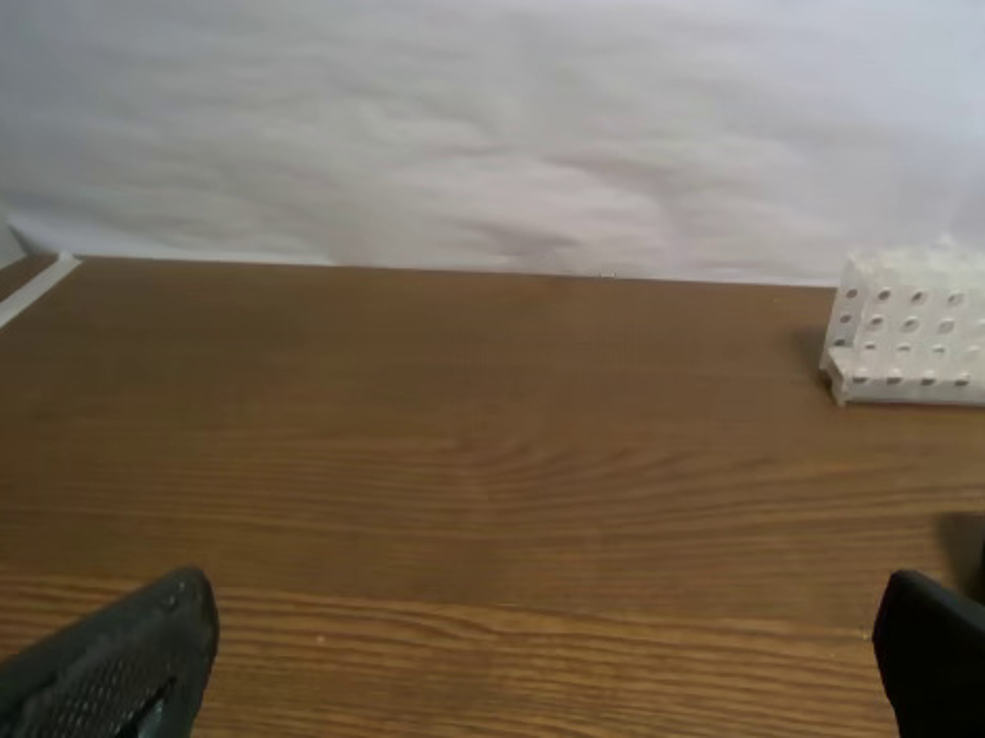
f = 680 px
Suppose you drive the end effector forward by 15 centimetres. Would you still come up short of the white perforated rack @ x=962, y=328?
Yep.
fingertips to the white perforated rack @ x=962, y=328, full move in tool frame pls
Shift 26.0 centimetres to the right, 9.8 centimetres down and 33.4 centimetres forward.
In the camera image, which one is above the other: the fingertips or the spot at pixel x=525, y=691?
In the camera image, the fingertips are above the spot at pixel x=525, y=691.
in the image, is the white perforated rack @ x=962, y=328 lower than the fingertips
Nope.
